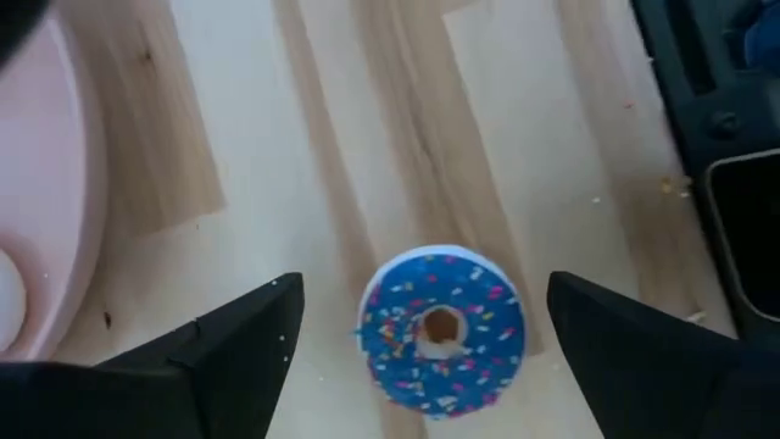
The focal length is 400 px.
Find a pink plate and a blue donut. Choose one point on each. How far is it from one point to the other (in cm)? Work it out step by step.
Pink plate: pixel (53, 159), depth ≈ 12.9 cm
Blue donut: pixel (440, 276), depth ≈ 10.8 cm
Offset across the image ≈ 13.0 cm
Depth offset = 12.9 − 10.8 = 2.1 cm
Straight-line distance = √(offset across the image² + depth offset²) = √(13.0² + 2.1²) = 13.2 cm
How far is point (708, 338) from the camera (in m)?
0.07
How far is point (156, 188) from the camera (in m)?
0.14
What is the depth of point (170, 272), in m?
0.14
